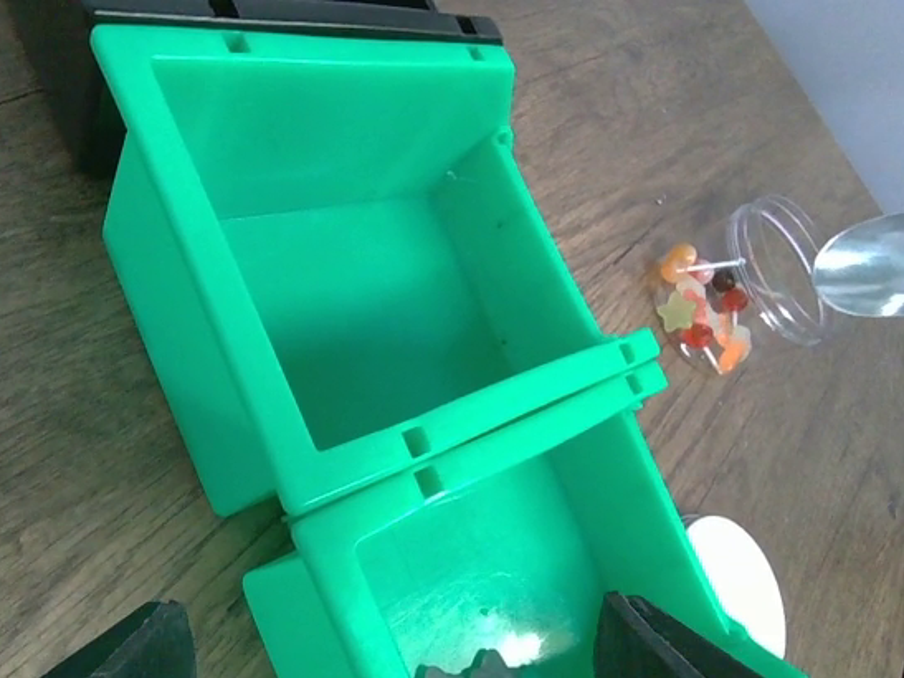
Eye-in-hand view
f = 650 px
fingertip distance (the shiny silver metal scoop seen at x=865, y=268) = 0.367 metres
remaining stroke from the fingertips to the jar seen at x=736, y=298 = 0.301 metres
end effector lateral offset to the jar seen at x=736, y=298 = 0.204 metres to the right
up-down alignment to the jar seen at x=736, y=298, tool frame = 0.033 metres down
